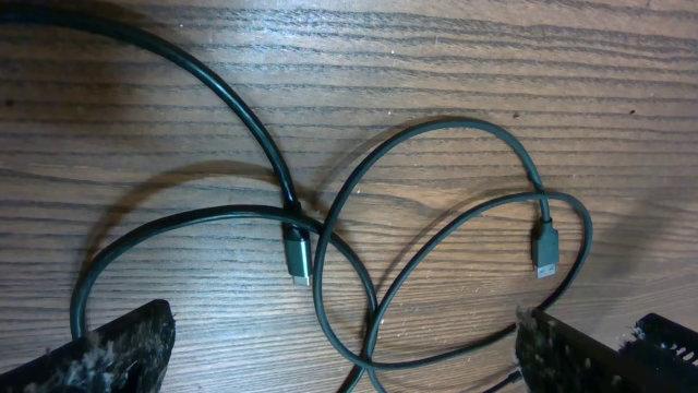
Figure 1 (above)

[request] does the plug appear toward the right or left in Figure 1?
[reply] Right.
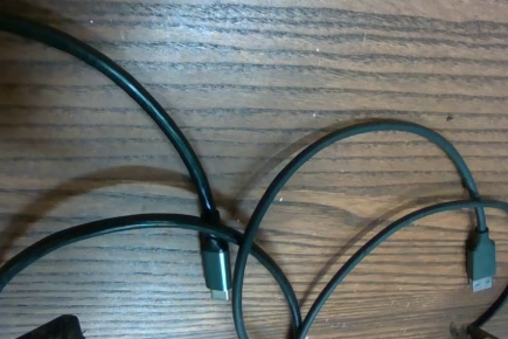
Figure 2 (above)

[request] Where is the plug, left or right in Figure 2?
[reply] Right.
